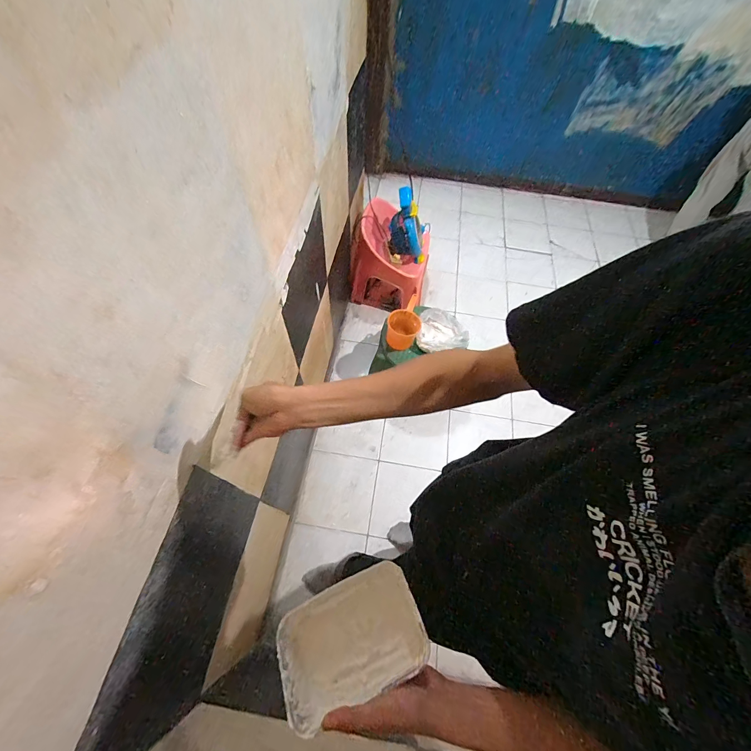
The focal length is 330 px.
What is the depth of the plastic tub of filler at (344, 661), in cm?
39.9
